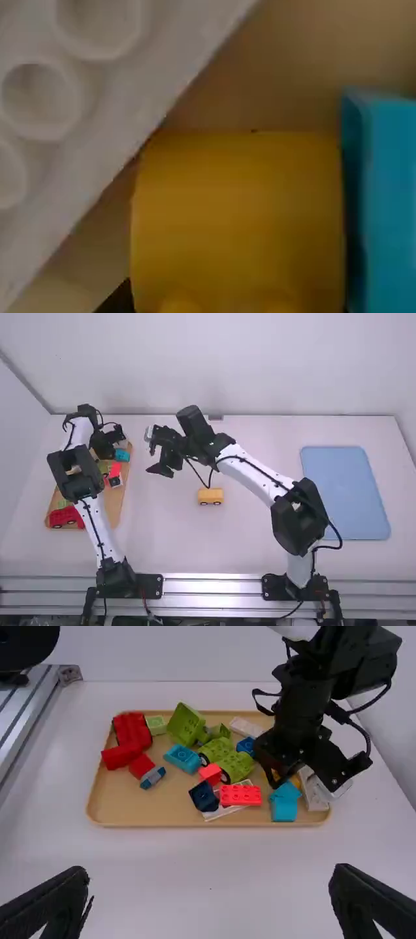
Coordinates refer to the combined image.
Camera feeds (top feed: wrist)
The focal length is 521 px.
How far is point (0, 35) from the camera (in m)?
0.07
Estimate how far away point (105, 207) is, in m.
0.09
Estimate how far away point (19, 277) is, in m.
0.09
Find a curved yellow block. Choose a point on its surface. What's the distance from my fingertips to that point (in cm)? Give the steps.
Where the fingertips would meet: pixel (243, 300), depth ≈ 9.5 cm
Curved yellow block: pixel (238, 213), depth ≈ 7.1 cm
Ahead = object depth - fingertip depth = 7.1 - 9.5 = -2.4 cm
Right of the fingertips ≈ -0.1 cm
Down from the fingertips ≈ -2.0 cm
Total distance = sqrt(ahead^2 + right^2 + down^2) = sqrt((-2.4)^2 + (-0.1)^2 + (-2.0)^2) = 3.1 cm
